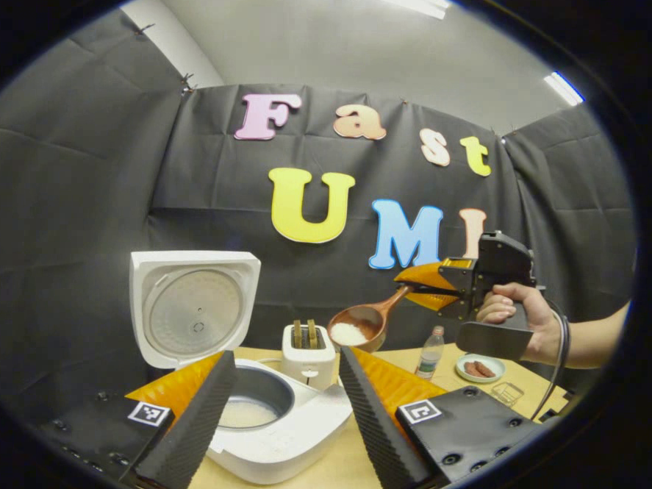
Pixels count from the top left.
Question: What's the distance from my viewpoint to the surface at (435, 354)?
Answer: About 57.0 centimetres.

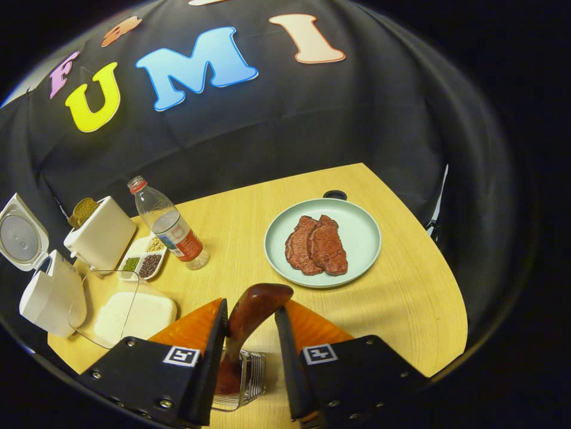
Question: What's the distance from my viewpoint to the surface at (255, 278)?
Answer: About 30.1 centimetres.

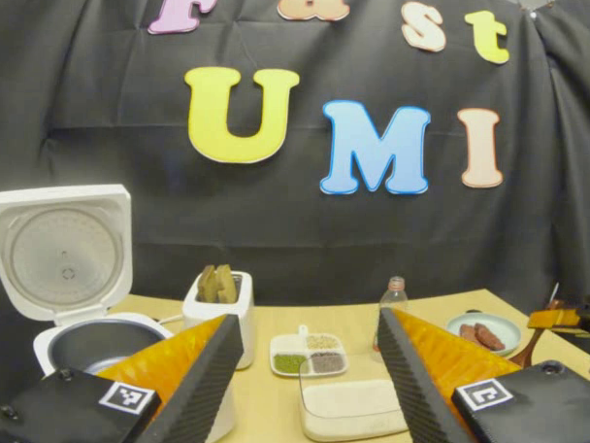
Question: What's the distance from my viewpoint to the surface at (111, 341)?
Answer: About 48.5 centimetres.

